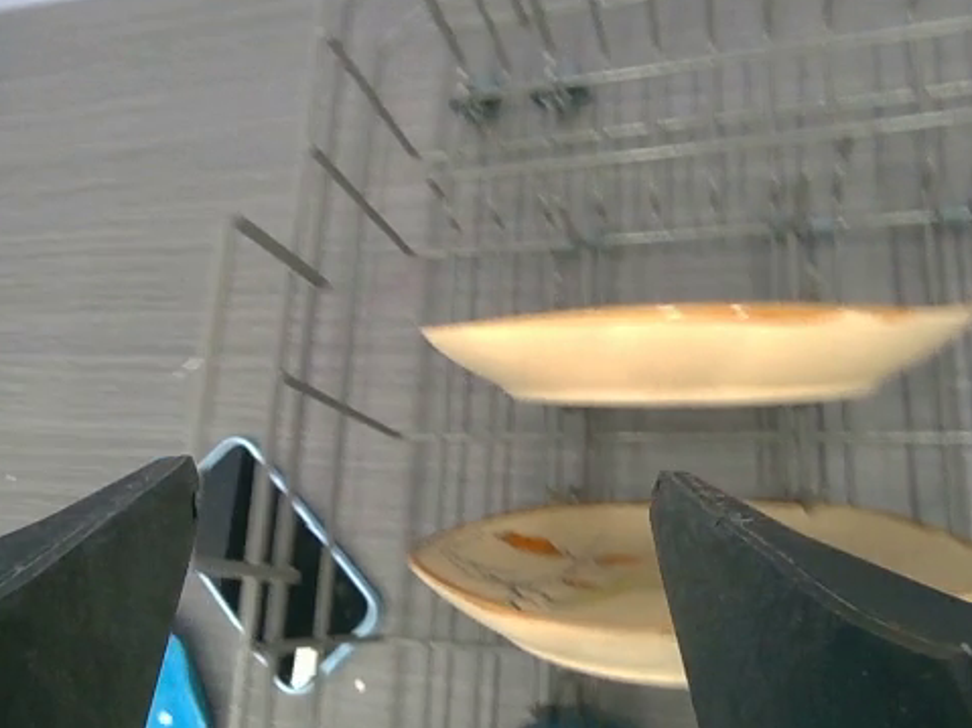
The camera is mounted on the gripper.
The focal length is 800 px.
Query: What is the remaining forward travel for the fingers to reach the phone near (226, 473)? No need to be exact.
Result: roughly 8 in
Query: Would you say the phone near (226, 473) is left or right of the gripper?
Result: left
